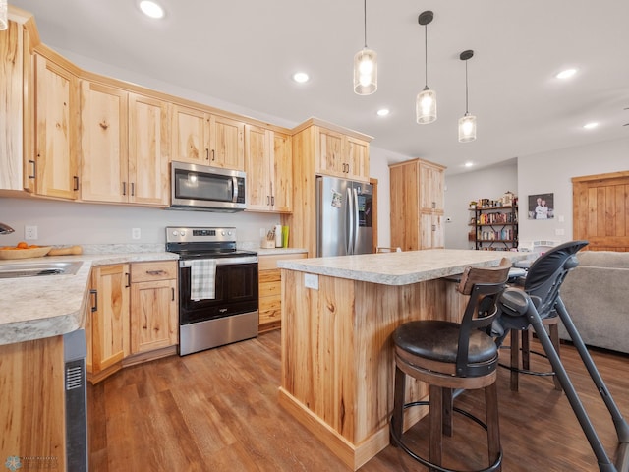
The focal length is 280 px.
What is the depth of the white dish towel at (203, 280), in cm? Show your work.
Edges: (203, 259), (203, 300)
True span ≈ 37.4 cm
Apparent span = 300 − 259 = 41 px
Distance from the camera = focal length × true span ÷ apparent span = 280 × 37.4 ÷ 41 = 255.4 cm
